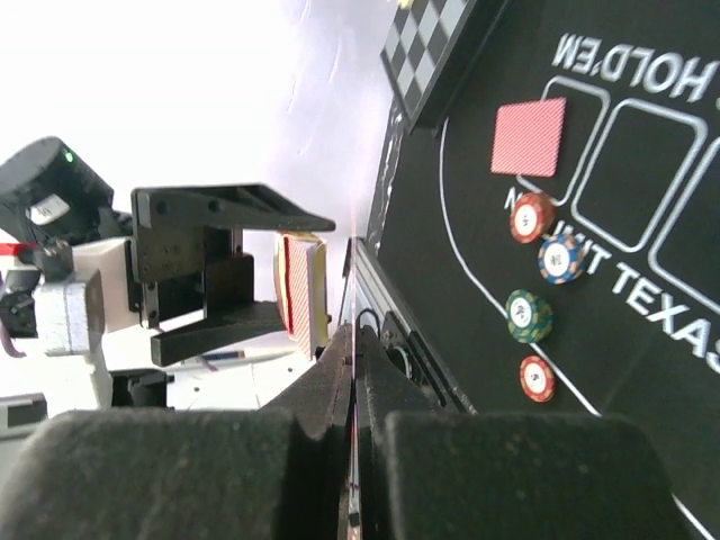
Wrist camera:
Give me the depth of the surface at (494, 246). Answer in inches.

18.3 in.

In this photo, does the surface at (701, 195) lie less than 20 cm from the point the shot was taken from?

No.

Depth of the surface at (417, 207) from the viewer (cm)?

61.8 cm from the camera.

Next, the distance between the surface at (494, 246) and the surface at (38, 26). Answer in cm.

I'd say 61.9 cm.

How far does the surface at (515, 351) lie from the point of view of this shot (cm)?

43.9 cm or so.

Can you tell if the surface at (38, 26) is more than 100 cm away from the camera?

No.

